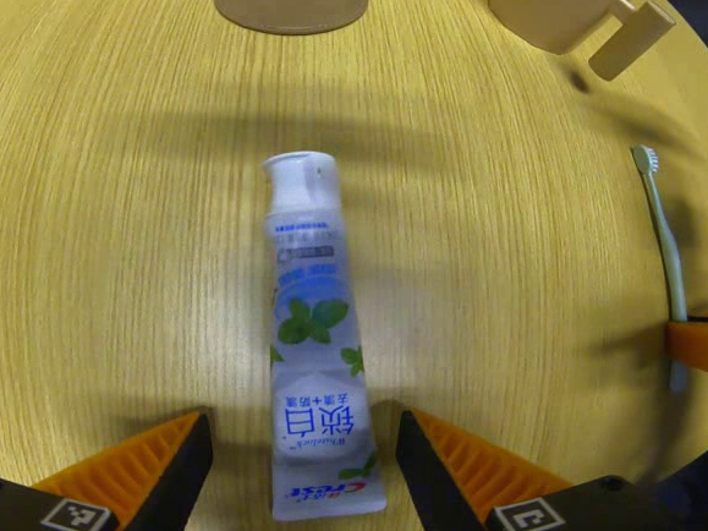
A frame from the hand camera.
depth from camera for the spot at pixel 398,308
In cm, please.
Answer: 6.7 cm.
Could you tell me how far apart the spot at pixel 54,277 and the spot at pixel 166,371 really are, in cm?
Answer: 2.9 cm.
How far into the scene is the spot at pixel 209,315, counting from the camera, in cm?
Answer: 6.1 cm.
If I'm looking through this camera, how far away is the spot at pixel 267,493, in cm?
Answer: 6.1 cm.
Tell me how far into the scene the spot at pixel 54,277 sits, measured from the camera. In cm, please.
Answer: 5.6 cm.
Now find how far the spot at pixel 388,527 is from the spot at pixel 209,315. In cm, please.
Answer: 6.2 cm.
